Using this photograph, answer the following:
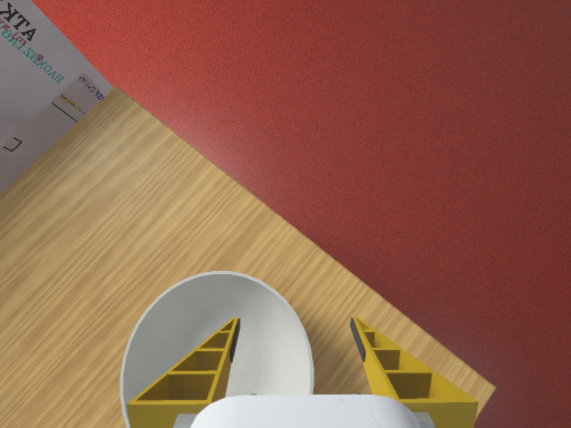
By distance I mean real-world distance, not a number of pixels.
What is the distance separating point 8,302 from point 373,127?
52.15 inches

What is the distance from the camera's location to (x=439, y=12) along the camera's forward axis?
1.481m

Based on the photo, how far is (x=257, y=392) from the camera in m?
0.288

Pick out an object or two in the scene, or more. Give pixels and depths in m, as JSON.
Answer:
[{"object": "bowl", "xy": [200, 313], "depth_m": 0.311}]

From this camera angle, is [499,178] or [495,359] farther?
[499,178]

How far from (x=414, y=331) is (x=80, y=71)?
63.6 centimetres

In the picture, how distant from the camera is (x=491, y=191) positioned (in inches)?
47.41

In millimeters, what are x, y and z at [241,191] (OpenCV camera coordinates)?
(-53, -27, 354)

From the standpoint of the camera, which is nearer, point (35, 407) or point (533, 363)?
point (35, 407)

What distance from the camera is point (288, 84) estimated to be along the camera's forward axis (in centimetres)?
145.1

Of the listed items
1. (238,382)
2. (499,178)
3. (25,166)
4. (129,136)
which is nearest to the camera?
(238,382)

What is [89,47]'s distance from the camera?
5.422ft

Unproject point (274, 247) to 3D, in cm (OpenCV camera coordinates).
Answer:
(-1.2, 3.8, 33.1)

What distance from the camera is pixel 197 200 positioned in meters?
0.357

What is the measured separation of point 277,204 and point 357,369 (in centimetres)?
101.5

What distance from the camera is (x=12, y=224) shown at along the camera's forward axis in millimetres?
373

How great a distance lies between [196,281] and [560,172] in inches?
60.06

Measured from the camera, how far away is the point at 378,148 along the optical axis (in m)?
1.306
